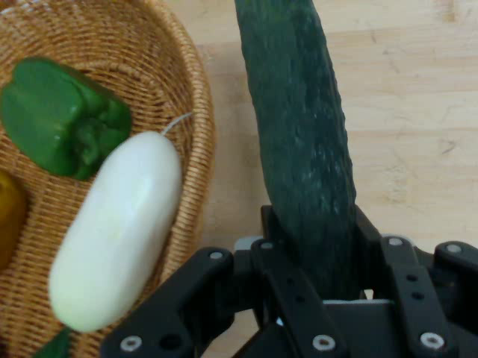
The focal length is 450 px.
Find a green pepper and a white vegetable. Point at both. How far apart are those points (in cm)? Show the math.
Green pepper: pixel (64, 115), depth ≈ 29.4 cm
White vegetable: pixel (120, 231), depth ≈ 28.1 cm
Difference in the image plane ≈ 8.4 cm
Depth difference = 29.4 − 28.1 = 1.3 cm
Distance = √(difference in the image plane² + depth difference²) = √(8.4² + 1.3²) = 8.5 cm
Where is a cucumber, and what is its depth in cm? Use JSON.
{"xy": [299, 142], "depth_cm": 16.2}
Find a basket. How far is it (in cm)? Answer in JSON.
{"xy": [197, 127], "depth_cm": 27.2}
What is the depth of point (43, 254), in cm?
34.2
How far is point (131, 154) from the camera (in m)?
0.294
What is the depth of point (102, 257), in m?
0.278
